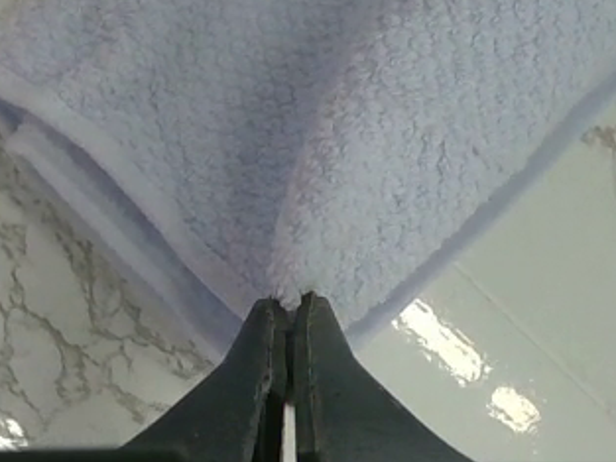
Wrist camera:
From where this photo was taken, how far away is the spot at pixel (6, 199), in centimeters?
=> 20 cm
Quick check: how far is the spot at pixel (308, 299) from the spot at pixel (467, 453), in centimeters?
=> 11 cm
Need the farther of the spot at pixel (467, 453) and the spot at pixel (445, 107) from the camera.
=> The spot at pixel (467, 453)
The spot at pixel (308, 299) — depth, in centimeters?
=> 15 cm
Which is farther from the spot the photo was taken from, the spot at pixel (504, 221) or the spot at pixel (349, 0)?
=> The spot at pixel (504, 221)
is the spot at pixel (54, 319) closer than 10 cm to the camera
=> No
